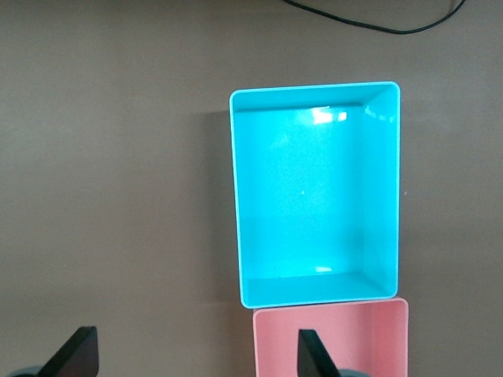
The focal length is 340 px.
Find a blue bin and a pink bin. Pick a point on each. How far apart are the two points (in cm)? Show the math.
Blue bin: at (315, 149), depth ≈ 58.3 cm
Pink bin: at (363, 335), depth ≈ 62.5 cm
Gap in the image plane ≈ 34.9 cm
Depth gap = 62.5 - 58.3 = 4.2 cm
Distance = sqrt(gap in the image plane^2 + depth gap^2) = sqrt(34.9^2 + 4.2^2) = 35.2 cm
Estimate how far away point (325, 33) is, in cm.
56.1
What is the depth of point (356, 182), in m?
0.59
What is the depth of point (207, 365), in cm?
62.9
